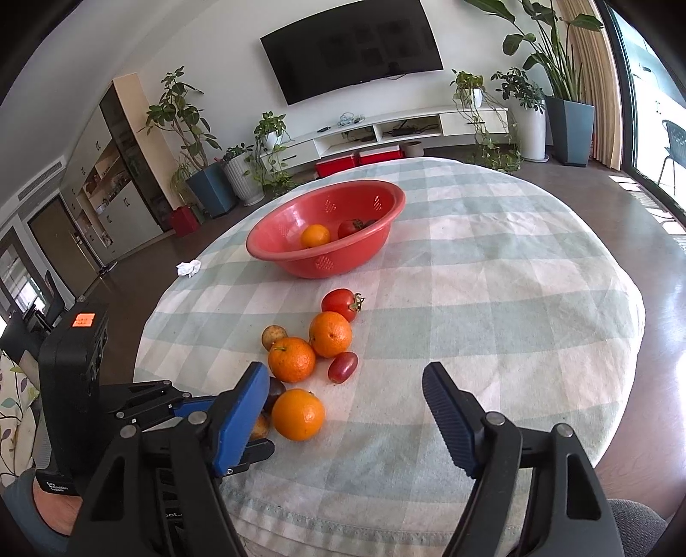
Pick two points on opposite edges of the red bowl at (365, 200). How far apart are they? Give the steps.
True span ≈ 16.1 cm
Opposite edges: (254, 257), (404, 206)
Apparent span = sqrt((404 - 254)^2 + (257 - 206)^2) = 158 px
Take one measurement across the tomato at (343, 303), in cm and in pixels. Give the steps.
True span ≈ 3.3 cm
Opposite edges: (325, 296), (359, 310)
Apparent span = sqrt((359 - 325)^2 + (310 - 296)^2) = 37 px
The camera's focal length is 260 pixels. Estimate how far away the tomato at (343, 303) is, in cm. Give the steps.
Depth = focal length * true span / apparent span = 260 * 3.3 / 37 = 23.2 cm
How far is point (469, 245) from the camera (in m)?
0.265
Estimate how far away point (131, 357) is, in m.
1.264
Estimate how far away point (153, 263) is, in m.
2.312
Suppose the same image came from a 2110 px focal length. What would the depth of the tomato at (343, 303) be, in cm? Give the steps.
Depth = focal length * true span / apparent span = 2110 * 3.3 / 37 = 188.2 cm
